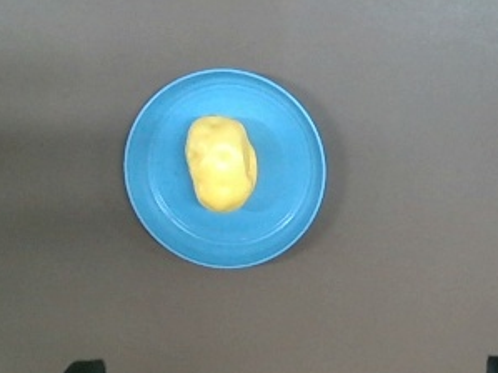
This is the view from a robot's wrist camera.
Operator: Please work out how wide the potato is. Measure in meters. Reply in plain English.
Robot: The potato is approximately 0.063 meters in width.
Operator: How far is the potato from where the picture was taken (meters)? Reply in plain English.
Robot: From where the picture was taken, the potato is about 0.593 meters away.
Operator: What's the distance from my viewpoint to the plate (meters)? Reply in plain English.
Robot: Along the camera's viewing axis, the plate is 0.648 meters out.
